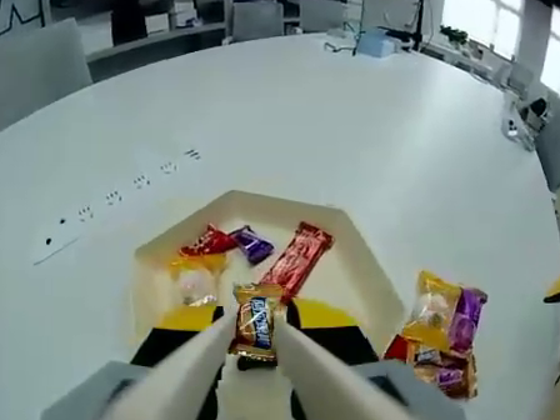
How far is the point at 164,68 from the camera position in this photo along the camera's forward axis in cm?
65.6

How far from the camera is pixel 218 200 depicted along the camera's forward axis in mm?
241

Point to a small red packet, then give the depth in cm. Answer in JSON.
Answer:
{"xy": [208, 243], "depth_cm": 22.2}

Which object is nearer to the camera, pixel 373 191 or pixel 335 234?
pixel 335 234

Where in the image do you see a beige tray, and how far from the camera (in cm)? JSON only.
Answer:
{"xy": [363, 249], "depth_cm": 21.8}

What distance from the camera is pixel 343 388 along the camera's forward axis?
2.13 inches

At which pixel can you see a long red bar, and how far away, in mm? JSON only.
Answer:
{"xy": [296, 259], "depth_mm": 217}

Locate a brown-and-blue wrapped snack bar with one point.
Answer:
(256,326)

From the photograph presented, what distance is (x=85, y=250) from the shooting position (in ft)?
0.712

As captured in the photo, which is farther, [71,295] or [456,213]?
[456,213]

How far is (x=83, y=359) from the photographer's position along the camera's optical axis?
0.145m

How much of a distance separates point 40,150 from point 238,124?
1.288 ft

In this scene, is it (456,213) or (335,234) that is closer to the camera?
(335,234)

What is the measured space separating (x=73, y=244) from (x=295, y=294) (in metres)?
0.235

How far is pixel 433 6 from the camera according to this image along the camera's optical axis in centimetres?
304.6

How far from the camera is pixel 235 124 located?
40.8 centimetres

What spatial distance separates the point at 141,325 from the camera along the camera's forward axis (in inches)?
6.30

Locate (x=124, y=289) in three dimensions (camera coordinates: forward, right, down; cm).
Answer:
(19.8, -13.6, 7.4)

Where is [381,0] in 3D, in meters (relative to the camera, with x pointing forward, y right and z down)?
(2.992, 1.754, -3.238)

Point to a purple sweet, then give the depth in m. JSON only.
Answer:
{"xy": [254, 245], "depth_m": 0.230}

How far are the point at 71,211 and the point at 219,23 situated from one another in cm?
218.4

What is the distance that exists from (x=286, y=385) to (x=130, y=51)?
2.340 m

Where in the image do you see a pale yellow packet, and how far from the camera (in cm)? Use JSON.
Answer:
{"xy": [196, 281], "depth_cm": 19.0}
